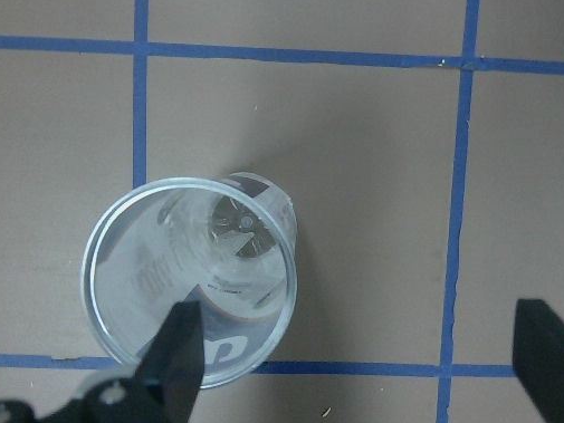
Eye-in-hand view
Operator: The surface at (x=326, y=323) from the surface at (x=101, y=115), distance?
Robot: roughly 22.5 cm
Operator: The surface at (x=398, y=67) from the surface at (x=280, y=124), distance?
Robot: roughly 9.6 cm
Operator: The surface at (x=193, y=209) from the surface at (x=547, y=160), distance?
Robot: roughly 26.4 cm
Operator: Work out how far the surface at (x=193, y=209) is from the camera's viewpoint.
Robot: roughly 37.3 cm
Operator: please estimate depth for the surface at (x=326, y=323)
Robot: roughly 39.5 cm
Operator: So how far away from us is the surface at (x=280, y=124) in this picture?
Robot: roughly 38.2 cm
